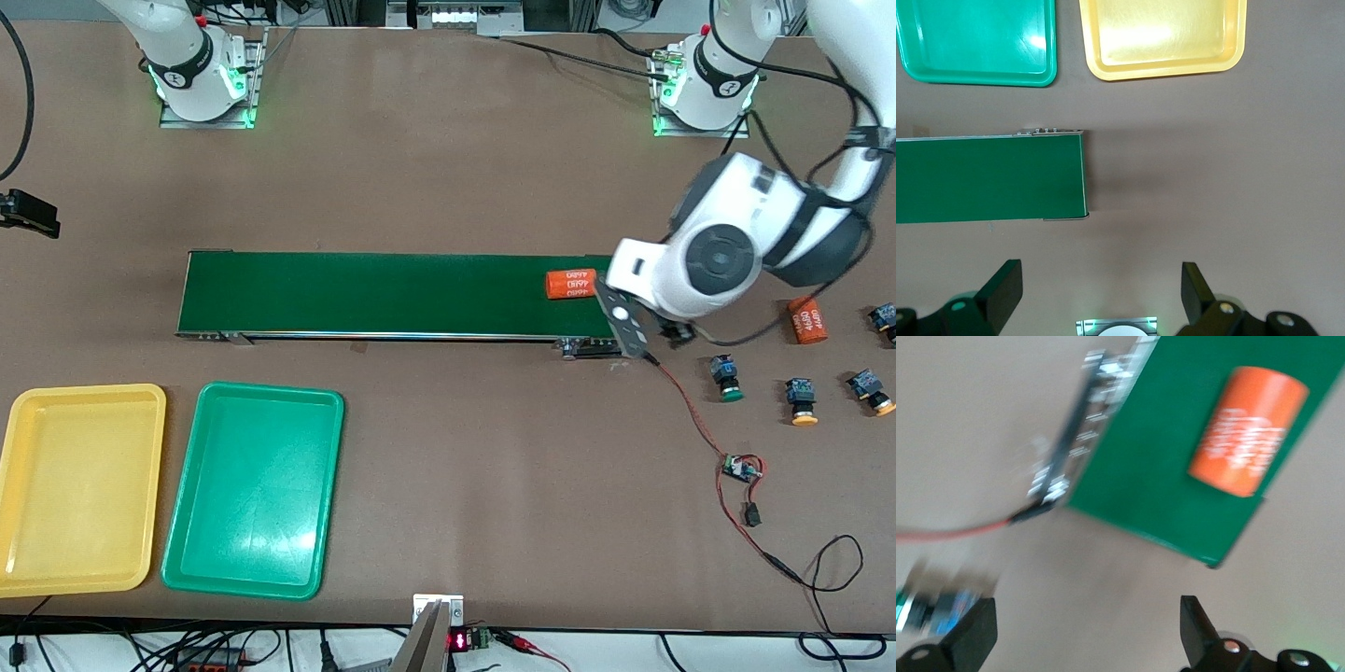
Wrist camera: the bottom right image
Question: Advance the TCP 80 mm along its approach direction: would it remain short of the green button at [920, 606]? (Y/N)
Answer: Y

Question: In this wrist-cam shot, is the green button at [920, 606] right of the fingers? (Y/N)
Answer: N

